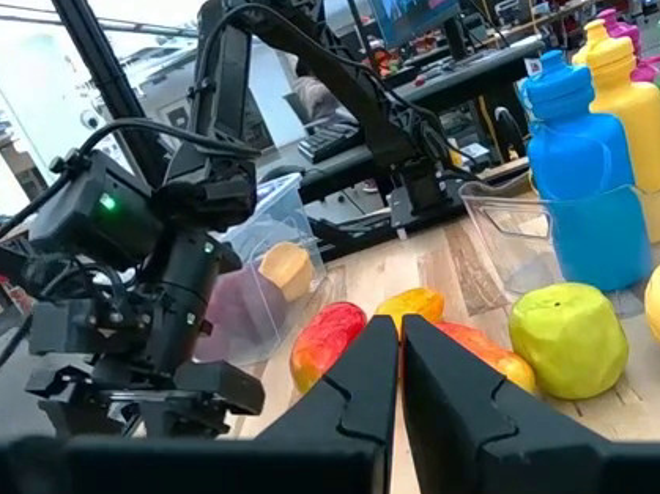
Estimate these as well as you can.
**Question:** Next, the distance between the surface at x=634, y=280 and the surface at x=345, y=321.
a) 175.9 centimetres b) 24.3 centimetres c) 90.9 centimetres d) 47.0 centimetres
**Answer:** b

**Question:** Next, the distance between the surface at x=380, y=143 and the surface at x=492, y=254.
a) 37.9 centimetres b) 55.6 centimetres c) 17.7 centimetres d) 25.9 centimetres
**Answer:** d

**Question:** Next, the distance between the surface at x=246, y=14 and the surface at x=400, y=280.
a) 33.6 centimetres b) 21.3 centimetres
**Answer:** a

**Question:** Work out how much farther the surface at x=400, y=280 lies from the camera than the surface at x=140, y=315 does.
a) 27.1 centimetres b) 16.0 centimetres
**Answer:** a

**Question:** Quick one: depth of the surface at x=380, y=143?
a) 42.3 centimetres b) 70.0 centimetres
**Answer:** b

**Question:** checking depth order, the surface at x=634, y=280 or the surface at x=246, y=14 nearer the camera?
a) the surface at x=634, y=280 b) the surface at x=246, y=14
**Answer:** a

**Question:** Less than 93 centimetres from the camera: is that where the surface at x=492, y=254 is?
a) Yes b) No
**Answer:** a

